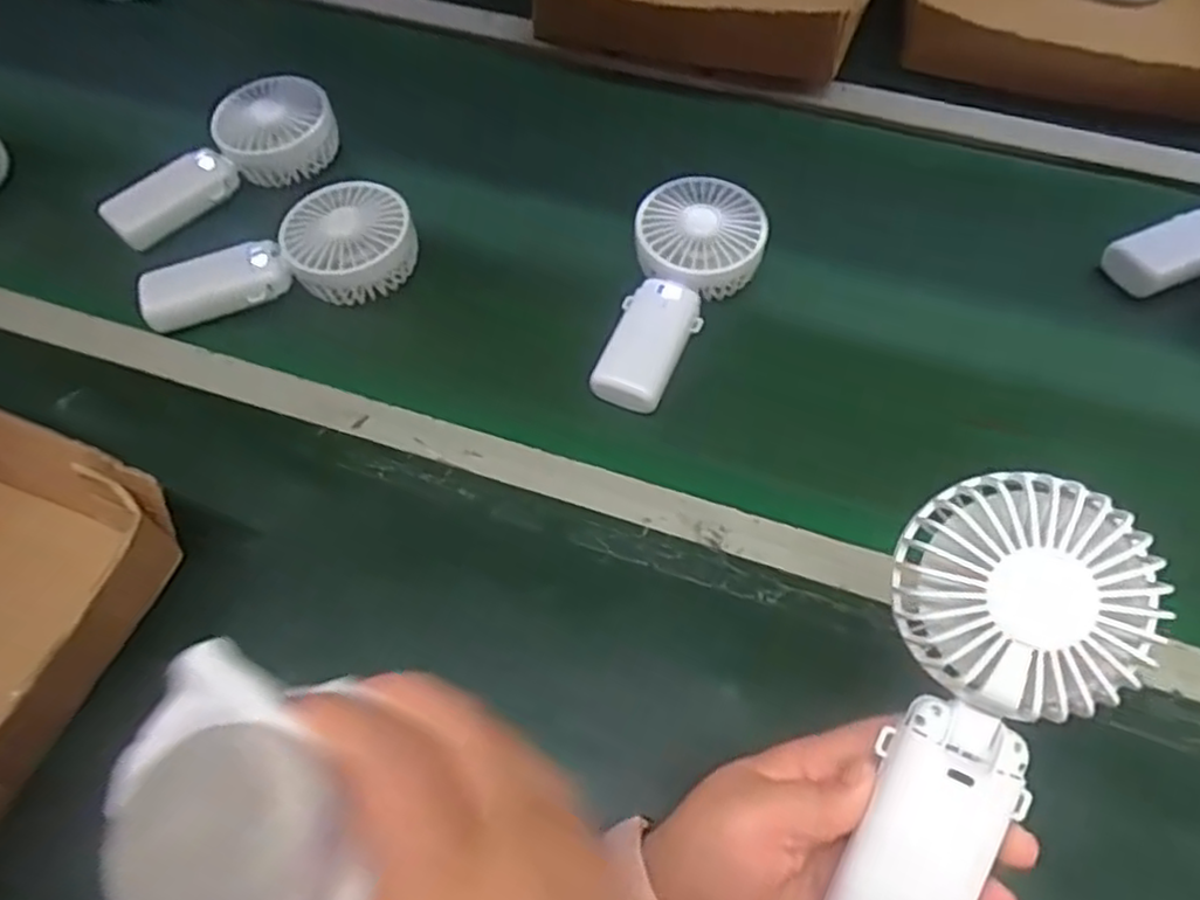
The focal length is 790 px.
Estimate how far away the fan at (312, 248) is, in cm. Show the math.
Opposite edges: (140, 314), (414, 223)
Physical size ≈ 20.5 cm
Apparent size = √((414 - 140)² + (314 - 223)²) = 289 px
Depth = focal length · physical size / apparent size = 790 · 20.5 / 289 = 56.0 cm
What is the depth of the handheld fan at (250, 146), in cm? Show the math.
Opposite edges: (98, 210), (331, 107)
Physical size ≈ 20.1 cm
Apparent size = √((331 - 98)² + (210 - 107)²) = 255 px
Depth = focal length · physical size / apparent size = 790 · 20.1 / 255 = 62.3 cm
